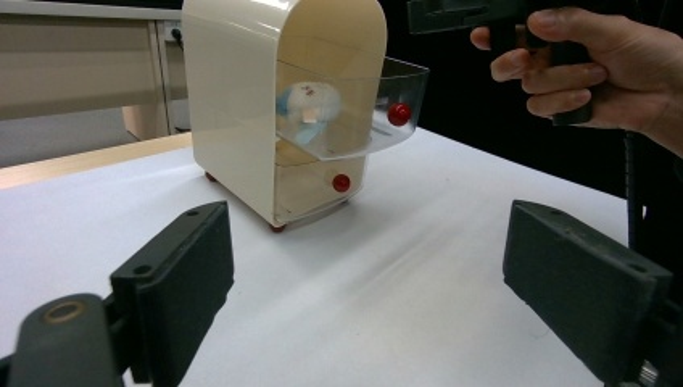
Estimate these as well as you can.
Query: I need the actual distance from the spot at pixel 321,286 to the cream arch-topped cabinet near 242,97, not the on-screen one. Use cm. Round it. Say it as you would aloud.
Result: eighteen centimetres
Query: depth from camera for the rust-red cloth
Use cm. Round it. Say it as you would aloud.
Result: not visible
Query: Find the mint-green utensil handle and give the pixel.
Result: can't see any mint-green utensil handle
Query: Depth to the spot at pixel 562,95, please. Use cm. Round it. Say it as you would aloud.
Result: twenty-five centimetres
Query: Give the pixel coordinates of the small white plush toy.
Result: 311,100
